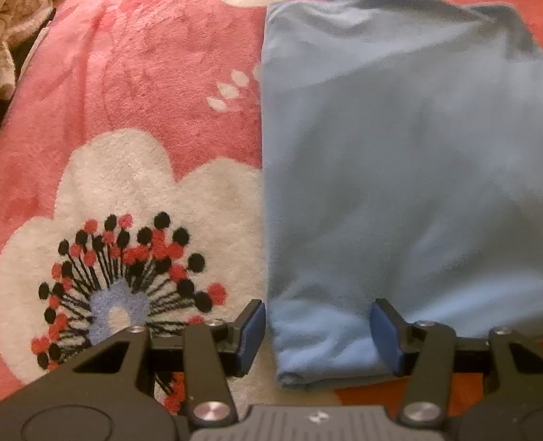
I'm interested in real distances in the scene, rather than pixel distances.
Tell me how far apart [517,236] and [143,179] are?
0.704 feet

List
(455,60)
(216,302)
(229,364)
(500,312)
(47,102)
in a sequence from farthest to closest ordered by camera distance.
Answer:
(47,102)
(455,60)
(216,302)
(500,312)
(229,364)

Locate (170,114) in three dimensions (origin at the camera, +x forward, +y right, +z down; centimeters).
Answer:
(23.3, -7.2, -7.3)

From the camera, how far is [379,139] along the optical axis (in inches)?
7.08

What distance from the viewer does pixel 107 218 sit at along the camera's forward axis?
202mm

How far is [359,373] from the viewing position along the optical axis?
0.14 meters

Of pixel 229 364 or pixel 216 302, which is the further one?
pixel 216 302

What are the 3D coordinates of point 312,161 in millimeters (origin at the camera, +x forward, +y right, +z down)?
(181, 21, -30)

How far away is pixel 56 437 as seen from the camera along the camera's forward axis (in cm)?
4.8

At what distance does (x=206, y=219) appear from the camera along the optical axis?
19.3cm

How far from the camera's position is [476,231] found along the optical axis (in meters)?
0.15

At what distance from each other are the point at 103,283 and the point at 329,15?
0.810 feet

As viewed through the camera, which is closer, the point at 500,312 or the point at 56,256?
the point at 500,312

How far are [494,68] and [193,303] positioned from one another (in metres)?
0.24

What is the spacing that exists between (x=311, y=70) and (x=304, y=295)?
138 mm

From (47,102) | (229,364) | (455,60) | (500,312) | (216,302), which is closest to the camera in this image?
(229,364)

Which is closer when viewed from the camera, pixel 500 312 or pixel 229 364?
pixel 229 364

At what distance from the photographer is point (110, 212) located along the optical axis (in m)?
0.20

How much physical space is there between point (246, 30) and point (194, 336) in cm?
26.2

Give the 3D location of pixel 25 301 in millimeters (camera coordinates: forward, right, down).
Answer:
(183, -160, 50)

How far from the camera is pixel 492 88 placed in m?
0.18

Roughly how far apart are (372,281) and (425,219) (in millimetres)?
41

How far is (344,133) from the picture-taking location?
184mm
